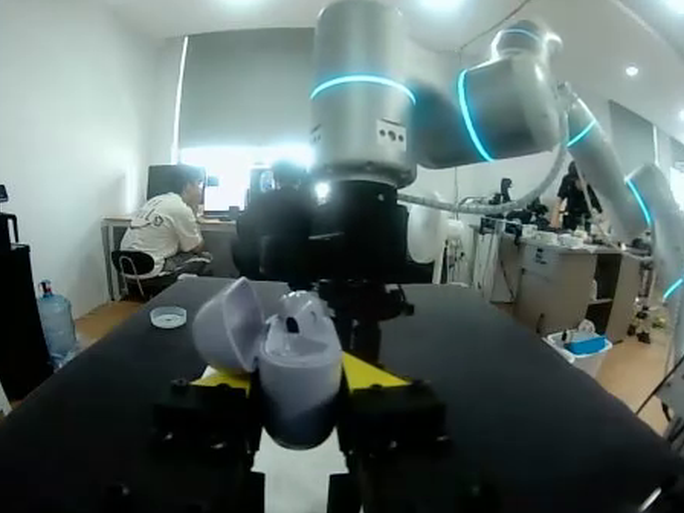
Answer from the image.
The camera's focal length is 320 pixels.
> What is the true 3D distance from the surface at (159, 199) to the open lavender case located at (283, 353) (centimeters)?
190.0
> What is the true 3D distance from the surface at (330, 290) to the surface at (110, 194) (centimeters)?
254.0
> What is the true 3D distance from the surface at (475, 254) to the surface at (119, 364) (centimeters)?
266.0
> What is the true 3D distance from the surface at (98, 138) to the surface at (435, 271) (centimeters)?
244.2
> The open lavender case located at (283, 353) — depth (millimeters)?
87
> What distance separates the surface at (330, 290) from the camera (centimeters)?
25.2
